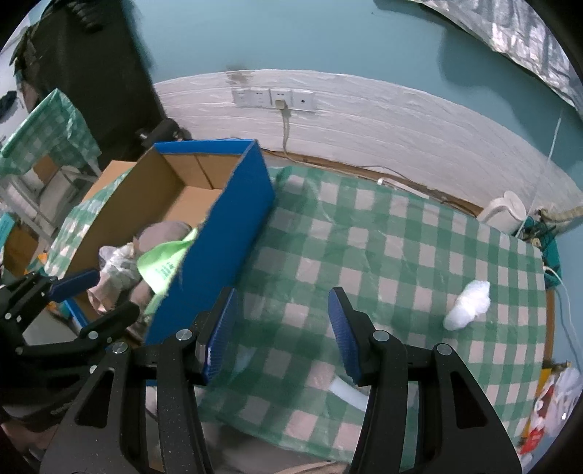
closer one? the small white roll near (346, 392) / the green checked tablecloth near (400, 248)
[A] the green checked tablecloth [B] the small white roll
[B]
Please report the distance between the lens and pixel (247, 342).
[A] 25.0cm [B] 45.2cm
[A]
Depth check: is pixel (356, 158) in front of pixel (289, 283) from the camera's point of view?
[A] No [B] Yes
[A]
Is distance camera to pixel (215, 90) smaller than 120cm?
[A] No [B] Yes
[B]
Range to pixel (281, 77)?
[A] 33.2cm [B] 63.4cm
[B]
Checking: how far is the green checked tablecloth near (400, 248) from pixel (453, 148)?
[A] 57.1cm [B] 28.3cm
[A]
